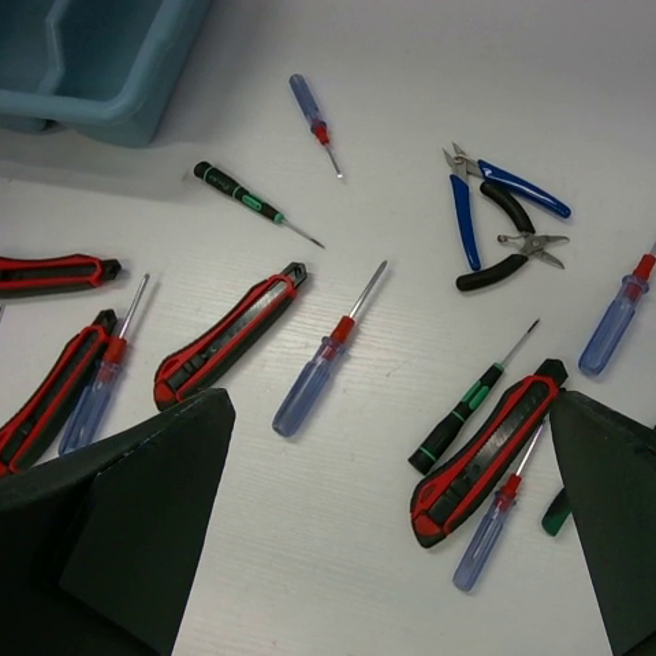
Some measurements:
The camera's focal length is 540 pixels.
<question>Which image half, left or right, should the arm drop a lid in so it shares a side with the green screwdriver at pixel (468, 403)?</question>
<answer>Right.</answer>
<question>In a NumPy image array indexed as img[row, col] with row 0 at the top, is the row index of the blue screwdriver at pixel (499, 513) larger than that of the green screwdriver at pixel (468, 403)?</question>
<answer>Yes.</answer>
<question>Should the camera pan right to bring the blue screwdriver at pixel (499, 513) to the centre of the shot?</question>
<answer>Yes.</answer>
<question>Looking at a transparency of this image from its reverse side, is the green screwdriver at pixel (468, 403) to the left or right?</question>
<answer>Left.</answer>
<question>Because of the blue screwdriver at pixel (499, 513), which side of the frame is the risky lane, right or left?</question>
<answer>Right.</answer>
